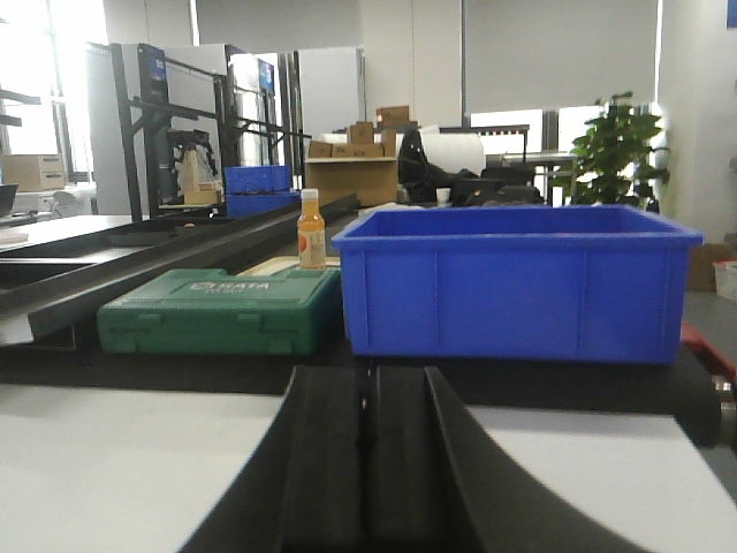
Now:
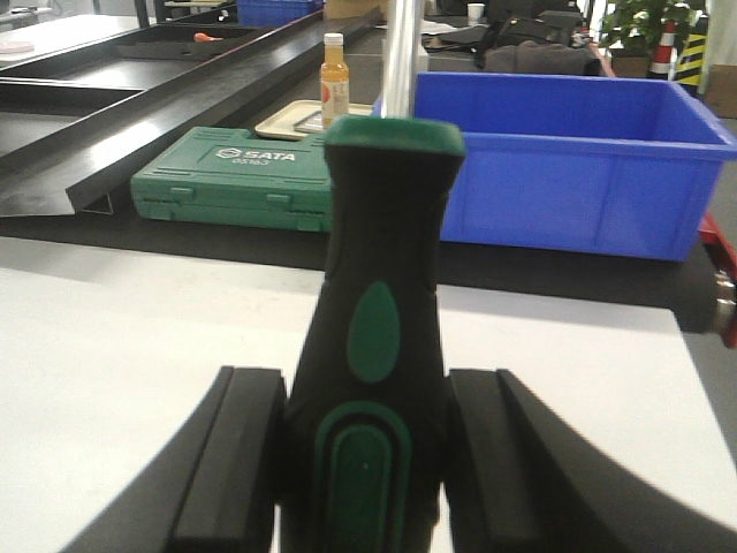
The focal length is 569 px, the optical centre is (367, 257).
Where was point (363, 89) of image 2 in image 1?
hidden
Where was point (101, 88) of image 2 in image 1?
[86, 263]
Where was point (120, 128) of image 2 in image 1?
[97, 284]
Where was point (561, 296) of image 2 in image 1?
[553, 406]
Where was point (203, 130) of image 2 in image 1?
[179, 271]
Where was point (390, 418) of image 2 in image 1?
moved
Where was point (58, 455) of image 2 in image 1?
out of view
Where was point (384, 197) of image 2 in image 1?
moved
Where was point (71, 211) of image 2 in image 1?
[30, 338]
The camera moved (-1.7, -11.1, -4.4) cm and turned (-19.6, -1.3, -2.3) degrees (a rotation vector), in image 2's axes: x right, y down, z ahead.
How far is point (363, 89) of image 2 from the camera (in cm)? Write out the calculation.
Same point in image 1: hidden, so can't triangulate
Depth by eye ≈ 163.3 cm
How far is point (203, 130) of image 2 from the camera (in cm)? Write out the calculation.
Same point in image 1: (179, 271)
Lens distortion: small
With the camera's turn undone = (179, 271) rotated by (19.6, 1.3, 2.3) degrees = (187, 63)
Disparity in y = 63 - 130 = -67 px
Pixels from centre = 63 - 257 = -194 px
Depth = (focal length * move down - pixels from centre * move ahead) / disparity = (569 * (-11.1) - (-194) * (-4.4)) / (-67) = (-6315.9 - 853.6) / (-67) = -7169.5 / (-67) = 107.0 cm
